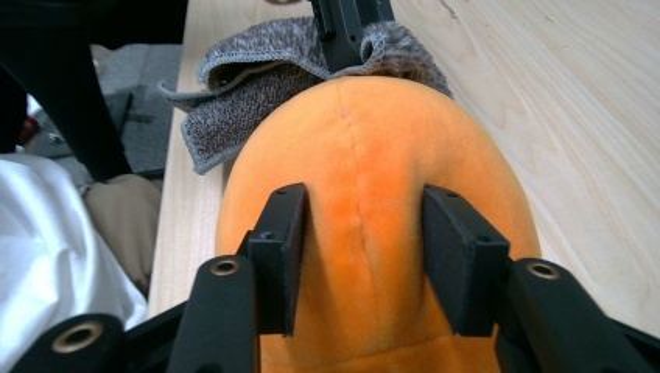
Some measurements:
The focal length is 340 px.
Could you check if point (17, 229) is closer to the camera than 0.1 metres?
No.
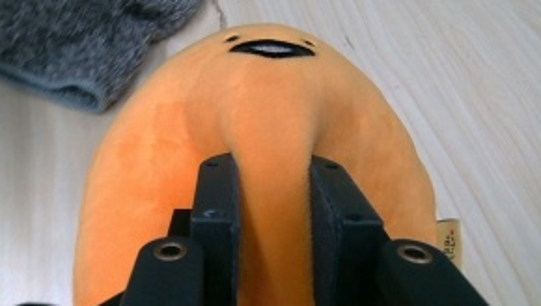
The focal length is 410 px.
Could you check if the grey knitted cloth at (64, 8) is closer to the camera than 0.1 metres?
No.
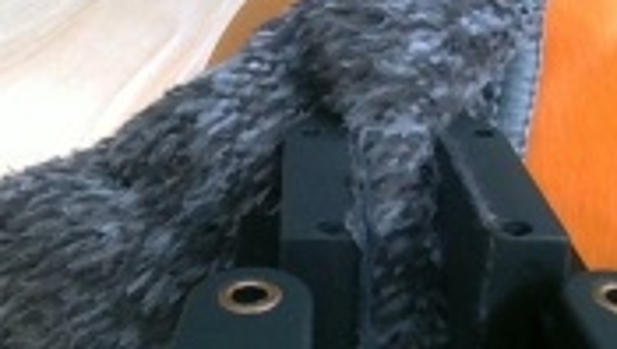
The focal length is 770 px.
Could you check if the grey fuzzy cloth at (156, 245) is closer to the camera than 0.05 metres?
No.
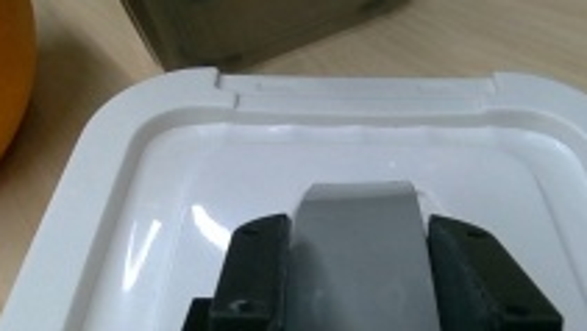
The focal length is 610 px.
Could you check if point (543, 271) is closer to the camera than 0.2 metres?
Yes.
